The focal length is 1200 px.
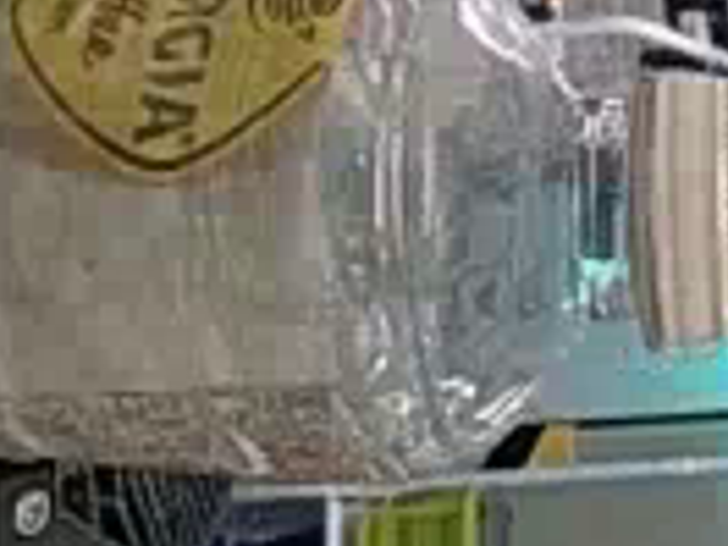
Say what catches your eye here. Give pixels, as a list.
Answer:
- bottle [146,217]

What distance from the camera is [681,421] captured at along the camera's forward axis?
2.17 meters

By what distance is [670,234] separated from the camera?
0.424 ft

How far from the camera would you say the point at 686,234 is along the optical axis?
129 millimetres

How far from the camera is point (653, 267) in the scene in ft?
0.43
